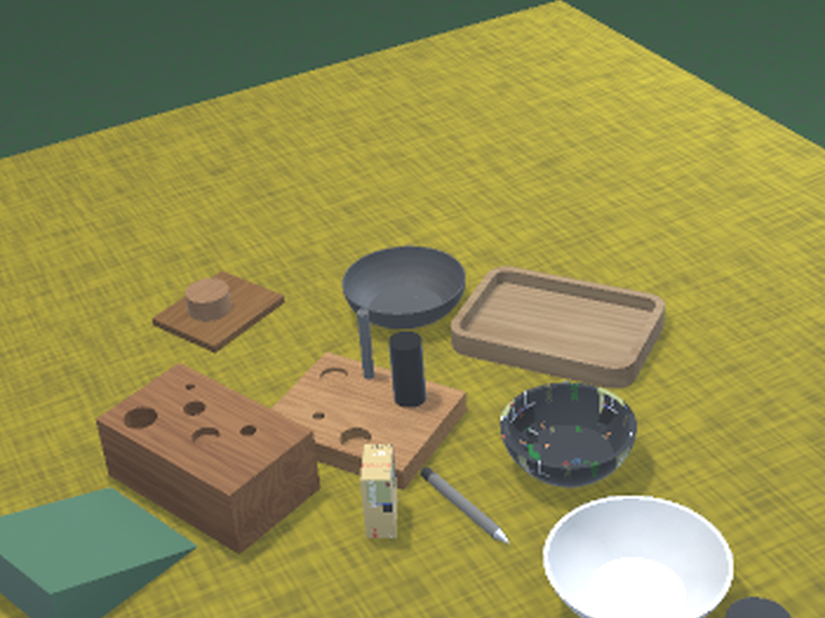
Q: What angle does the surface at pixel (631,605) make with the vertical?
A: 90°
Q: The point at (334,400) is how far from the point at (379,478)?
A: 14.8 cm
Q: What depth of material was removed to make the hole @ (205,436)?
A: 0.7 cm
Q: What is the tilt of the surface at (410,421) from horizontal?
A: 0°
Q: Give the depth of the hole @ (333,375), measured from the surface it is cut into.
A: 0.4 cm
